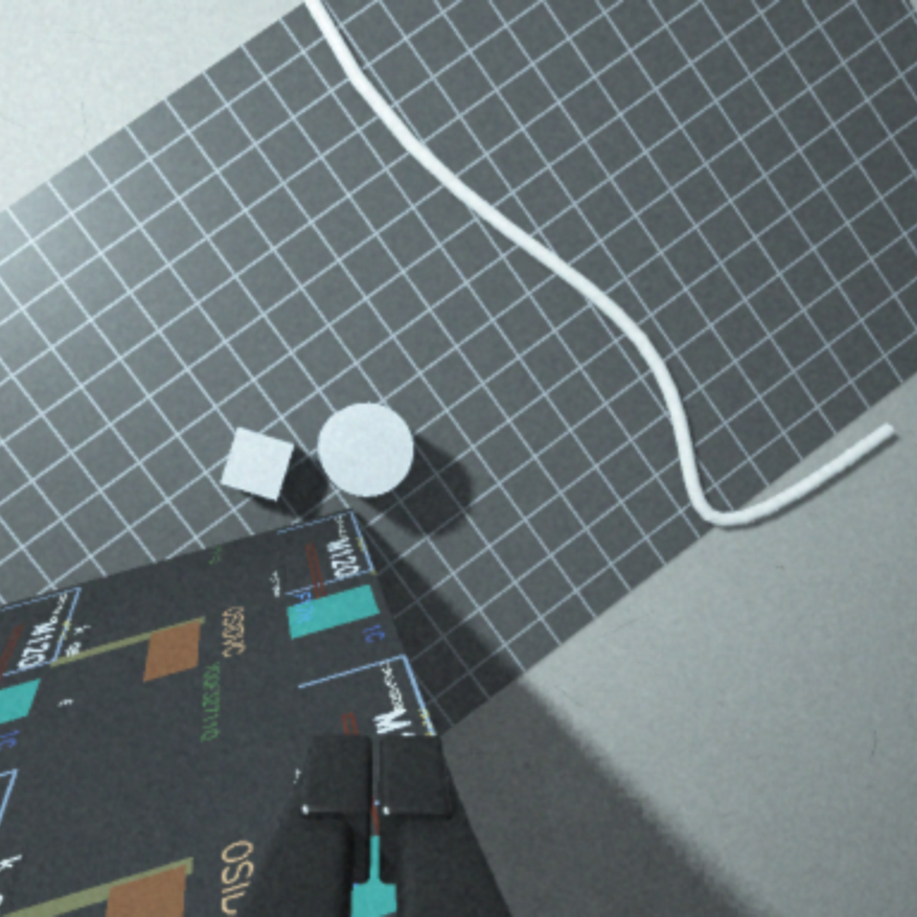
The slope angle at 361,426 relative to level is 0 deg.
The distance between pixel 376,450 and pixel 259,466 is 5.4 centimetres.
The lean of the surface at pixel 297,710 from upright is 17 deg.
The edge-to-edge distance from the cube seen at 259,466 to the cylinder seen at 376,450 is 1.1 centimetres.
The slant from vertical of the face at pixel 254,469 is 90 deg.
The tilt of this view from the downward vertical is 11 deg.
